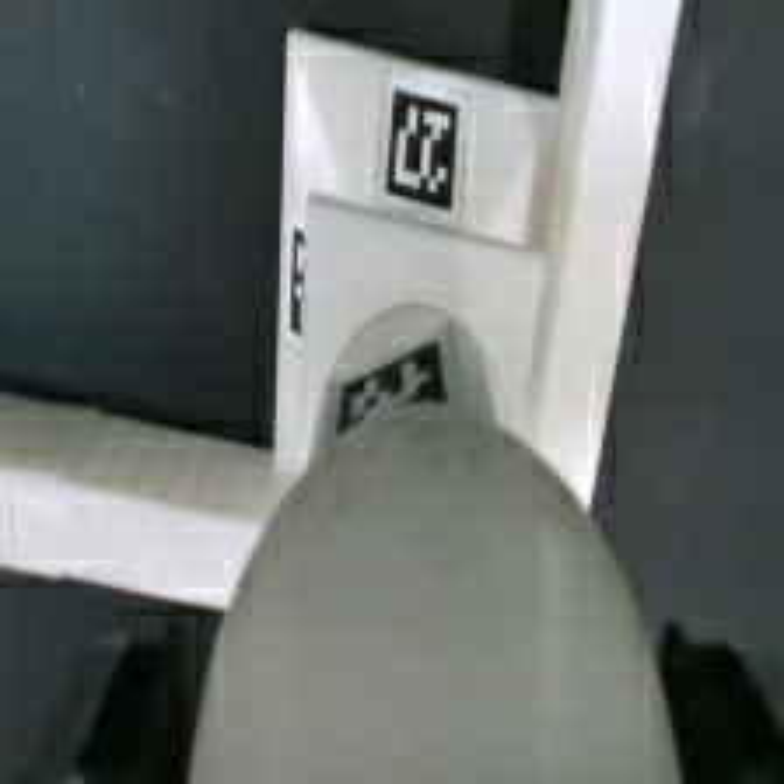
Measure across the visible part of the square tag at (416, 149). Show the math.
Real size ≈ 2.5 cm
Edges: (383, 147), (464, 153)
Size in the image = √((464 − 383)² + (153 − 147)²) = 81 px
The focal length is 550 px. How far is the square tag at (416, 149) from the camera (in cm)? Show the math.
Distance from the camera = focal length × real size ÷ size in the image = 550 × 2.5 ÷ 81 = 17.0 cm
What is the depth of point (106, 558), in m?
0.185
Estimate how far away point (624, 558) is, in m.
0.219
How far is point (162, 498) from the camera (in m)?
0.185
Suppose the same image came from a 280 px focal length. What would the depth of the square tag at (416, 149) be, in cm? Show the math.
Distance from the camera = focal length × real size ÷ size in the image = 280 × 2.5 ÷ 81 = 8.6 cm
